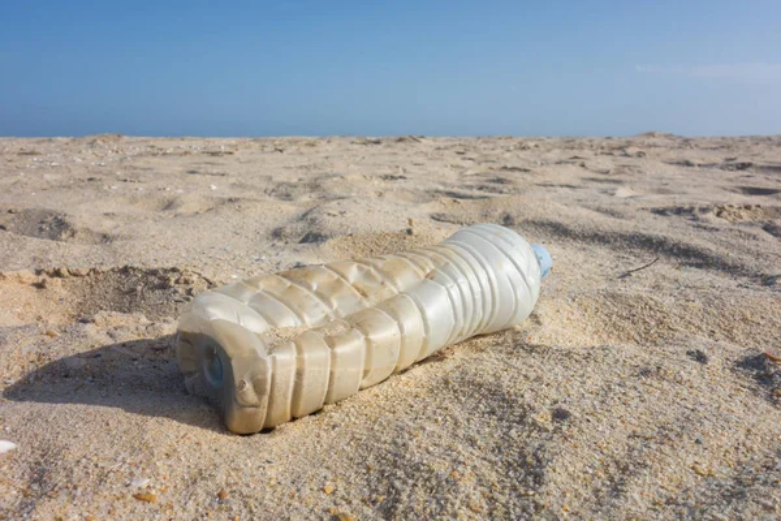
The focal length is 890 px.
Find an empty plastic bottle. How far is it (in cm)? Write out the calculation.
Location: (352, 323)
Endpoints: (185, 375), (549, 261)
Size in the image = √((549 − 185)² + (375 − 261)²) = 381 px
Physical size ≈ 23.0 cm
Depth = focal length × physical size / size in the image = 890 × 23.0 / 381 = 53.7 cm
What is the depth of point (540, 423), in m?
0.48
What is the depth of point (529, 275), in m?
0.64
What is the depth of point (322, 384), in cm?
49.8
